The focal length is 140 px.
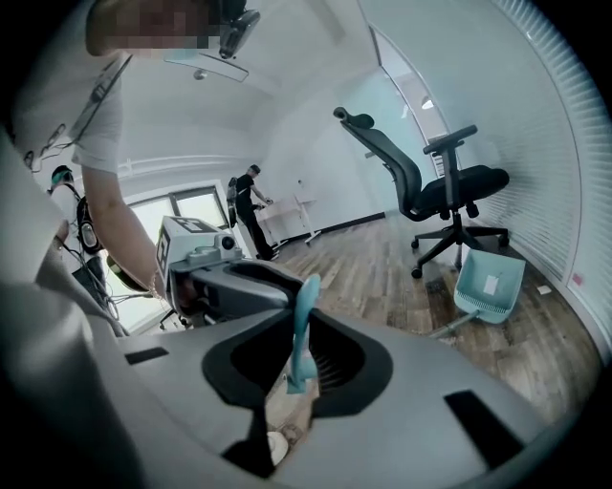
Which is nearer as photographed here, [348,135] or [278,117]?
[348,135]

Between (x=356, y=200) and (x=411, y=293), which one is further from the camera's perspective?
(x=356, y=200)

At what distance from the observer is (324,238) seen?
8.176 ft

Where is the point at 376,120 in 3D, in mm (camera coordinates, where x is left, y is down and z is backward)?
(-1071, -1806, -1676)

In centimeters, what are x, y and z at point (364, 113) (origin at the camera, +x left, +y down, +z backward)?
(-91.8, -196.9, -170.6)

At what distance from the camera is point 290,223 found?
3294mm

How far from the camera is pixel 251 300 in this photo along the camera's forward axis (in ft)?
0.329

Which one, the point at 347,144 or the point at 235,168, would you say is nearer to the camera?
the point at 347,144

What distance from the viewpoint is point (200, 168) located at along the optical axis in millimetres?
2115

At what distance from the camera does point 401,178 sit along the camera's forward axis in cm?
59.5

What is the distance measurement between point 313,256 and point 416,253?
1151 mm

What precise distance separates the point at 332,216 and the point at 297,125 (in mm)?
1904

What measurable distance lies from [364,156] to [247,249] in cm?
275.6

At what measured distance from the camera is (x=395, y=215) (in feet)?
6.832

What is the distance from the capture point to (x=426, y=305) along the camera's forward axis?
476 mm

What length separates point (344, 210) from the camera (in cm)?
251.9

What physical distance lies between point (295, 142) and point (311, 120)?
509mm

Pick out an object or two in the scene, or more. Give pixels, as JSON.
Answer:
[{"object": "handle", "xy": [304, 325]}, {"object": "pan", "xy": [490, 287]}]
